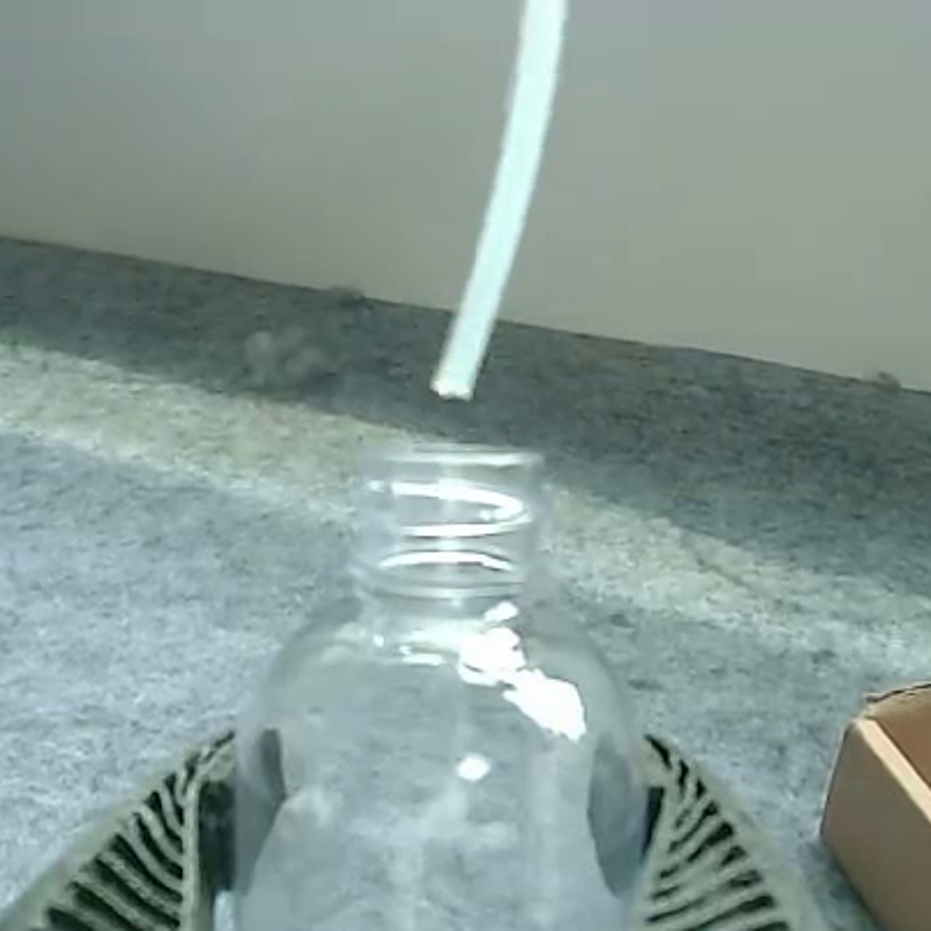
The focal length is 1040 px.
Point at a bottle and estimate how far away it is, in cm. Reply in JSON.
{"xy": [440, 798], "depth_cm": 11.9}
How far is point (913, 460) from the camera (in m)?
0.390
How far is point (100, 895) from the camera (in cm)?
9.9
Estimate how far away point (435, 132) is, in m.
0.460
